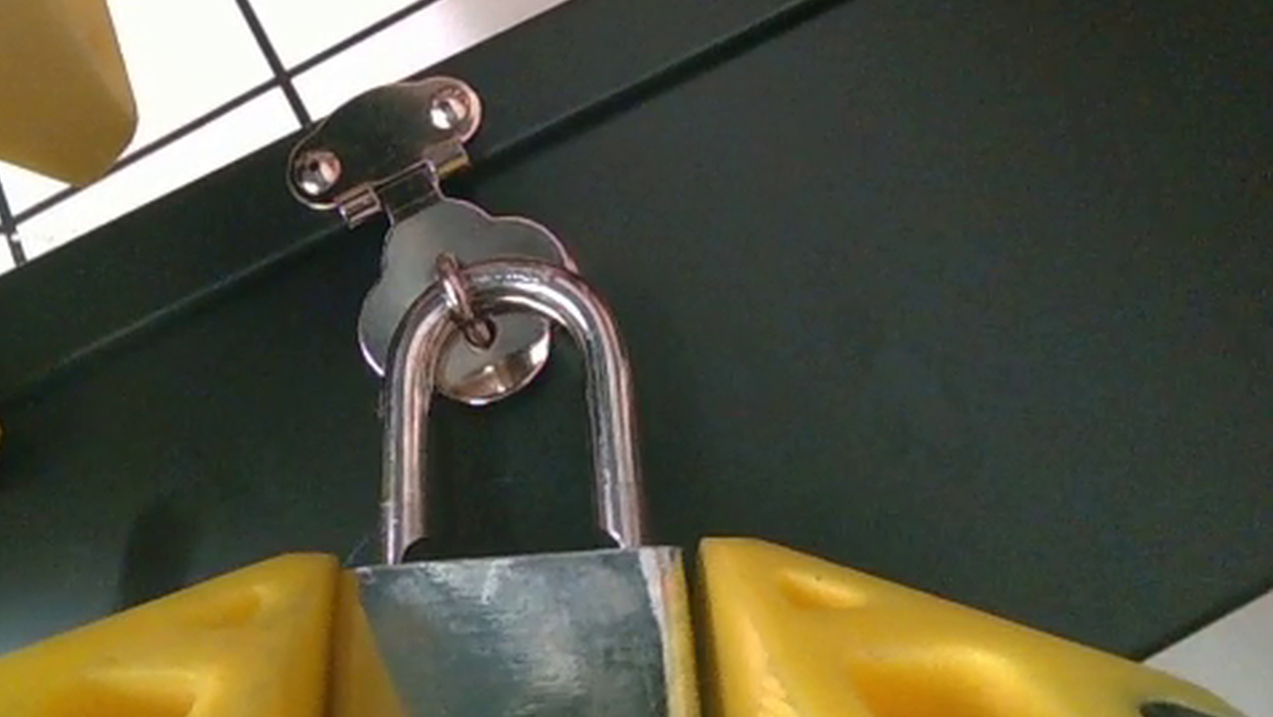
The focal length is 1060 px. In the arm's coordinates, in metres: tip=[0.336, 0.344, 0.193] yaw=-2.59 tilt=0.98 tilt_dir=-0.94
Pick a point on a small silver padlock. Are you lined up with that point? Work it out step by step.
Small silver padlock: pixel (514, 686)
Where the gripper would land if it went straight down: (514, 604)
Error right in the picture ≈ 0.001 m
Error up in the picture ≈ -0.008 m
Picture right, in the arm's axes = (cos(yaw), sin(yaw)) = (cos(-2.59), sin(-2.59)) = (-0.852, -0.524)
Picture up, in the arm's axes = (-sin(yaw), cos(yaw)) = (0.524, -0.852)
Move = error right × picture right + error up × picture up = 0.001 × (-0.852, -0.524) + (-0.008) × (0.524, -0.852) = (-0.005, 0.006) m
New position = tip + move = (0.336, 0.344) + (-0.005, 0.006) = (0.331, 0.350) m
Distance to move = √((-0.005)² + 0.006²) = 0.008 m
Lined up (within 0.02 m)? 0.008 < 0.02, so yes
